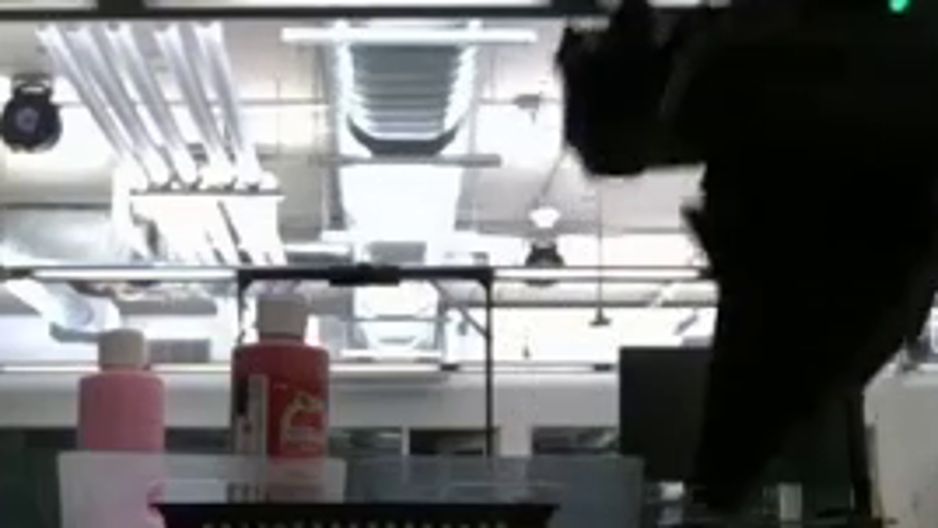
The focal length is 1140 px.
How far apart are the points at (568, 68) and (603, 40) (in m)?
0.014
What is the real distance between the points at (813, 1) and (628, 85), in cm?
5.2
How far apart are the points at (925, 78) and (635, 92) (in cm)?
10.0
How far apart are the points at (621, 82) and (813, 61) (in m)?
0.082
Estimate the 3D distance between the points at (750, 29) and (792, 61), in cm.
1.1
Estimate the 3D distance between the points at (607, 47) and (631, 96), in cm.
2.0
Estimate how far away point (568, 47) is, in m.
0.308
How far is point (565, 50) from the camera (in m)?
0.310
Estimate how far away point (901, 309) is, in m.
0.265
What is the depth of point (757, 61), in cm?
22.9
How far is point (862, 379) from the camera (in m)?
0.319
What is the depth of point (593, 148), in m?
0.334
